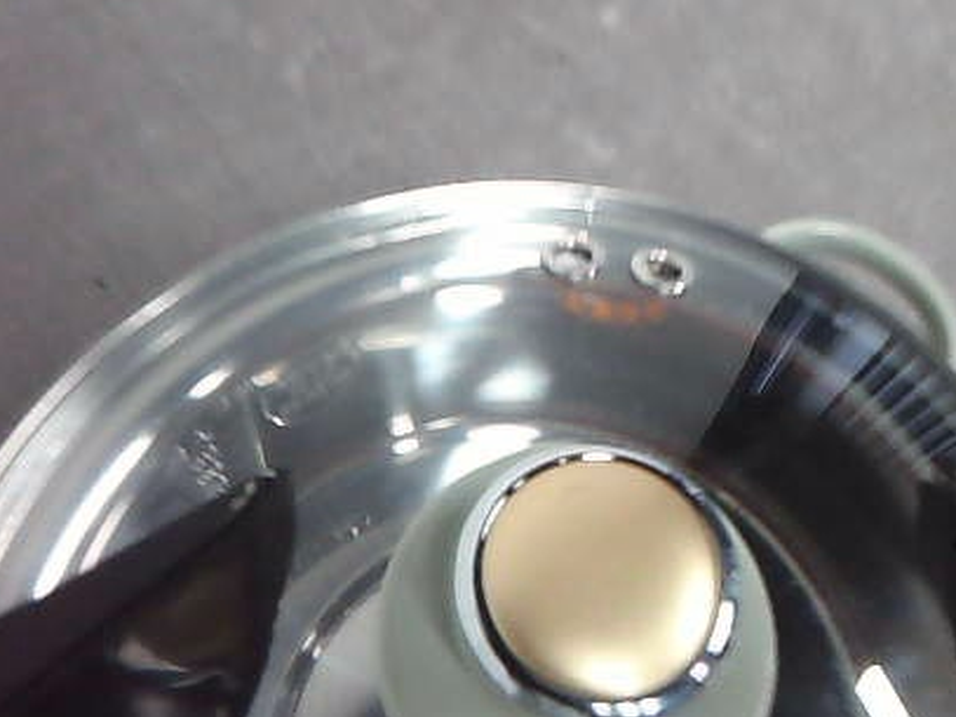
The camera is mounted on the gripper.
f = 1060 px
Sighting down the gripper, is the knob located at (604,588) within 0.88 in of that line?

no

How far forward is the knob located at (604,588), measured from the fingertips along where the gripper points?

Still 31 mm.

